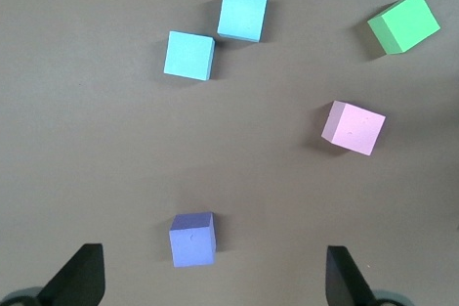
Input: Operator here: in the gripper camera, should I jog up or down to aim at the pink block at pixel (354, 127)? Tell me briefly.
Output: Should be up.
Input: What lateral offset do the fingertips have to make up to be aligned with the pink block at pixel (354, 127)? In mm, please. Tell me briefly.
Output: Probably 172 mm to the right.
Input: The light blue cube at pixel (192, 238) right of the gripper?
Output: nope
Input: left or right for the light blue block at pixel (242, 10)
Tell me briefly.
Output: From what I can see, right.
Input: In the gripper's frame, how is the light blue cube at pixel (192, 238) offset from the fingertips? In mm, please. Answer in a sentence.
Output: Go 58 mm to the left, 141 mm down and 386 mm forward.
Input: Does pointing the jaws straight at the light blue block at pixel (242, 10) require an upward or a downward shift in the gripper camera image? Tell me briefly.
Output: That's a move up.
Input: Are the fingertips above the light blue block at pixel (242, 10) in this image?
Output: Nope.
